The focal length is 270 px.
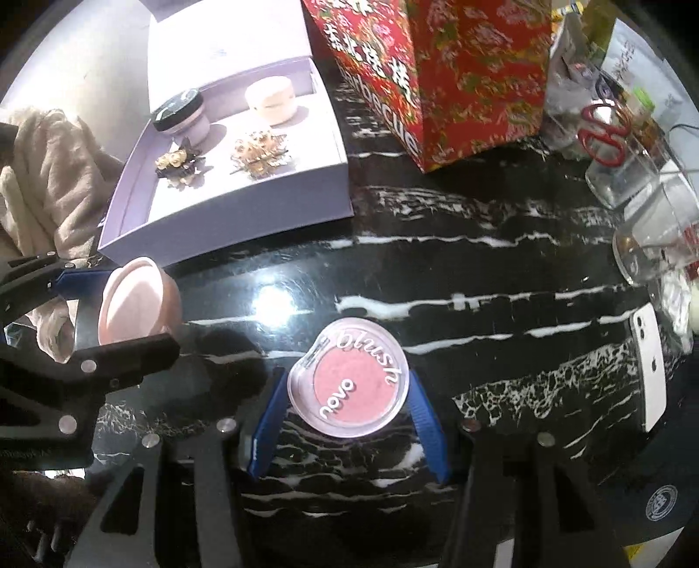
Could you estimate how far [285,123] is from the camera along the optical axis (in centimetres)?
25.0

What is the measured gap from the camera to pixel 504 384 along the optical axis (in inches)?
6.46

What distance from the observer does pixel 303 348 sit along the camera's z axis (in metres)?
0.18

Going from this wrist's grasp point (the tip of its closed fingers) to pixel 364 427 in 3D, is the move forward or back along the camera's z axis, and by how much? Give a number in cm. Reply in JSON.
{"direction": "back", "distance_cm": 1.9}

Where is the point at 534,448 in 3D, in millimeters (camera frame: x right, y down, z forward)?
(58, 45, 59)

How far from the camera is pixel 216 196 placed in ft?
0.51

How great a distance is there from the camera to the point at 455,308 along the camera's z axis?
183 mm

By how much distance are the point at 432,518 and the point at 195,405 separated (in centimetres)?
19.5

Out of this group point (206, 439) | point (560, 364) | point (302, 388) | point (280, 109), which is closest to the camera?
point (206, 439)

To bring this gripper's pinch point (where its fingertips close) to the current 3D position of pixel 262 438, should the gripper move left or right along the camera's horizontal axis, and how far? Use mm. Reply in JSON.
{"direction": "left", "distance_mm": 28}

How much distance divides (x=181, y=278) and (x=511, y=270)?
0.919ft

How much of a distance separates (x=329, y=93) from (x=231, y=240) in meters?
0.25

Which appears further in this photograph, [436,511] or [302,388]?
[436,511]

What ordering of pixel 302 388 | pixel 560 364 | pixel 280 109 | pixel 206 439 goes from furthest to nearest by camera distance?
pixel 280 109
pixel 560 364
pixel 302 388
pixel 206 439

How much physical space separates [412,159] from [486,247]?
0.11m

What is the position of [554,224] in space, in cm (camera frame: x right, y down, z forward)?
(20.8, -7.8, 20.1)

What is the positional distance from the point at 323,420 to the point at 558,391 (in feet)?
0.62

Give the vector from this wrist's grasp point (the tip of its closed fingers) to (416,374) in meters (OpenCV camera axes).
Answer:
(0.029, -0.006, -0.019)

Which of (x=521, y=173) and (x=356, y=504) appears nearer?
(x=356, y=504)

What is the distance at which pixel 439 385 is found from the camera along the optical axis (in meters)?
0.17

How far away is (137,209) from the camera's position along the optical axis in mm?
210

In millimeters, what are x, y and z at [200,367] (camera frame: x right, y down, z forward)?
(-112, 50, 180)

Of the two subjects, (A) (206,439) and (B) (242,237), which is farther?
(B) (242,237)

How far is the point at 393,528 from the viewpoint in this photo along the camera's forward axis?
0.14 m

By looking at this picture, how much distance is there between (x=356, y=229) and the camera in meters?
0.21

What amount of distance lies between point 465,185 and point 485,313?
0.12 m

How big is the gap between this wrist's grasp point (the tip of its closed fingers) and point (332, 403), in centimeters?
1.9
